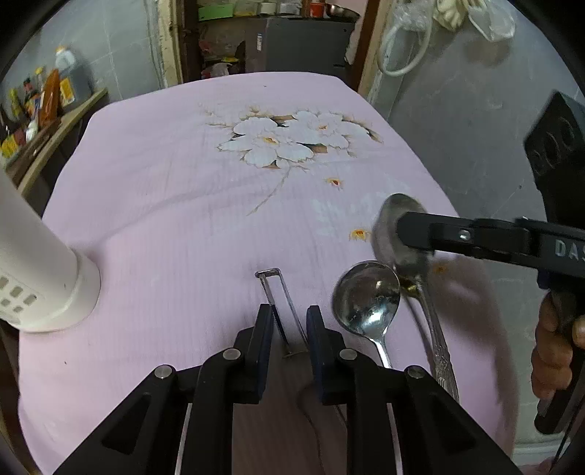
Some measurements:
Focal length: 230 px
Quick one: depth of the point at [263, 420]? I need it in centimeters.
About 9.6 centimeters.

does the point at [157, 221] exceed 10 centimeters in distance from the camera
Yep.

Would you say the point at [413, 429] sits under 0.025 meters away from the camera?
Nope.

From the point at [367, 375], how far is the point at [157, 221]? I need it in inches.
About 6.6 inches.

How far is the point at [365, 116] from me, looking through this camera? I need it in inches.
About 10.3 inches.

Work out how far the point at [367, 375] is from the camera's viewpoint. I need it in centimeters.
About 6.6 centimeters.

